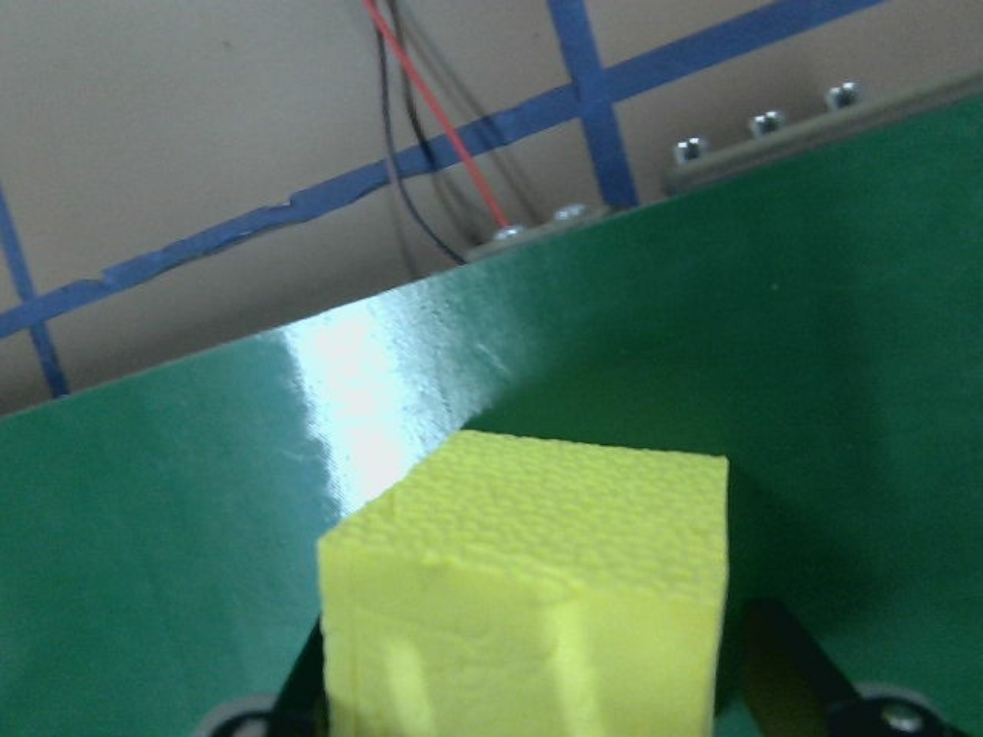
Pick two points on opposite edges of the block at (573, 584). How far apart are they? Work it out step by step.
Physical span ~ 6.3 cm
Opposite edges: (320, 584), (727, 584)
Apparent span = 727 - 320 = 407 px
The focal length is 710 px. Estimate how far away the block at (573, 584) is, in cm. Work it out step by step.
Distance from the camera = focal length * physical span / apparent span = 710 * 6.3 / 407 = 11.0 cm
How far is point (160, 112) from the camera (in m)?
0.248
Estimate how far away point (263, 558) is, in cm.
18.3
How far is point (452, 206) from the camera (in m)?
0.221
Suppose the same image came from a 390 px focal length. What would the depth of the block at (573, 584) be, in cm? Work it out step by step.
Distance from the camera = focal length * physical span / apparent span = 390 * 6.3 / 407 = 6.0 cm
